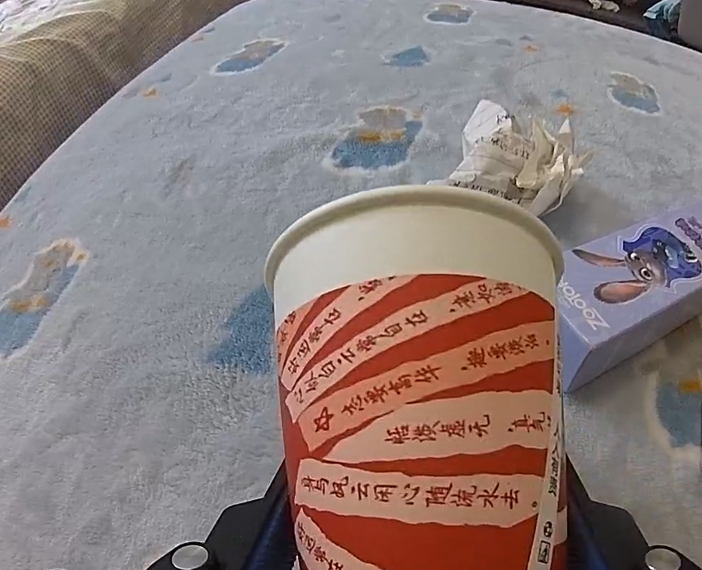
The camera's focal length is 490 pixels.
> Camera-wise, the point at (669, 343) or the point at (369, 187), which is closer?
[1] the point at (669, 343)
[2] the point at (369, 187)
[1]
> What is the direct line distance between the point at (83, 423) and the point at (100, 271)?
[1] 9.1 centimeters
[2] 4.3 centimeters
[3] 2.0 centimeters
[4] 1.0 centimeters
[1]
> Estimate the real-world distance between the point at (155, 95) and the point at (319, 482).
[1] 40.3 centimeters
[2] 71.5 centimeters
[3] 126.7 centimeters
[1]
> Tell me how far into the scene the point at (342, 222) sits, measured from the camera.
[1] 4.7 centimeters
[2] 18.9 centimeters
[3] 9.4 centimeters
[3]
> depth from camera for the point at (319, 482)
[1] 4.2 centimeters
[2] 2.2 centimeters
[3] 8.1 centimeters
[3]
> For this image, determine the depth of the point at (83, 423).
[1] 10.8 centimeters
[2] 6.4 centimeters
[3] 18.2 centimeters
[3]
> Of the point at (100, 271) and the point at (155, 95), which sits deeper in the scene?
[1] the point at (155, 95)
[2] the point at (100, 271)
[1]
